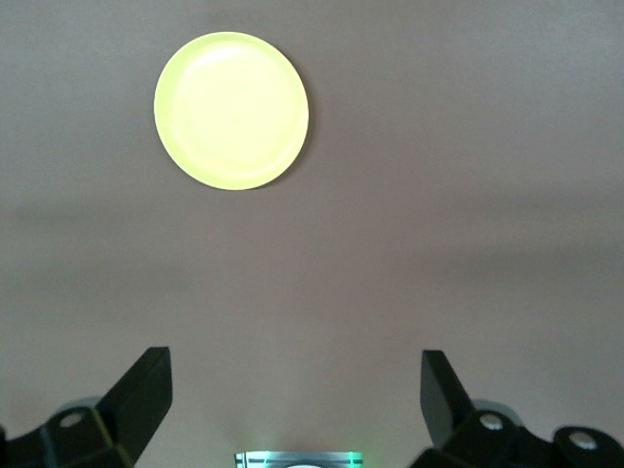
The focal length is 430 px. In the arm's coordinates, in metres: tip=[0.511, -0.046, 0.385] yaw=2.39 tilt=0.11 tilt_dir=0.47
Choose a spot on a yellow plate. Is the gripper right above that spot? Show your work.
Yellow plate: at (232, 110)
Going straight down, the gripper lands at: (329, 185)
Gap right in the image: about -0.117 m
Gap up in the image: about 0.095 m
Image right, in the arm's axes = (cos(yaw), sin(yaw)) = (cos(2.39), sin(2.39)) = (-0.731, 0.683)
Image up, in the arm's axes = (-sin(yaw), cos(yaw)) = (-0.683, -0.731)
Move = gap right * image right + gap up * image up = -0.117 * (-0.731, 0.683) + 0.095 * (-0.683, -0.731) = (0.021, -0.149) m
Target = tip + move = (0.511, -0.046) + (0.021, -0.149) = (0.532, -0.195) m
Length of the move = sqrt(0.021^2 + (-0.149)^2) = 0.150 m
Lined up (within 0.02 m)? 0.150 >= 0.02, so no
